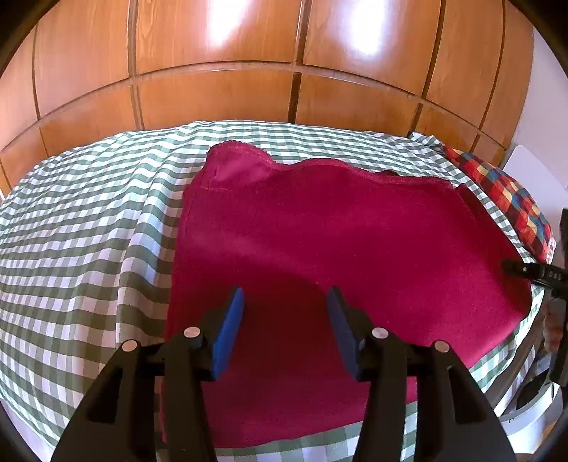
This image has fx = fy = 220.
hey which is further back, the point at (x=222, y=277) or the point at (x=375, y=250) It would be the point at (x=375, y=250).
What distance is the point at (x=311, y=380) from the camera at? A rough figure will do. That's 10 centimetres.
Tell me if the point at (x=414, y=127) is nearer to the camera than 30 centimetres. no
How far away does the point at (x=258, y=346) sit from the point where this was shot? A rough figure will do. Roughly 11 centimetres from the viewpoint.
